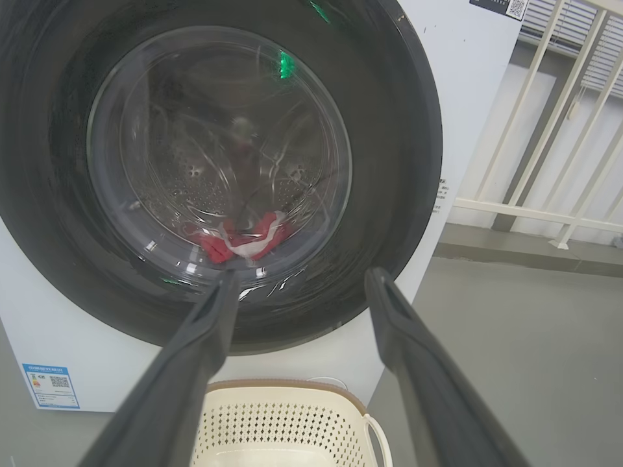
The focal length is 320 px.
- camera distance: pixel (250, 71) less than pixel (191, 296)?
- Yes.
- Could you estimate how far pixel (247, 295) is from the camera?
- 440 mm.
- Compute the norm of the vector from pixel (250, 71) to pixel (211, 152).
- 124 mm.
- Distance of pixel (398, 246) relative to pixel (270, 429)?
- 409 mm.
- closer one? pixel (270, 429) / pixel (211, 152)
- Pixel (211, 152).
- dist pixel (247, 295) to pixel (191, 296)?
- 76 mm.
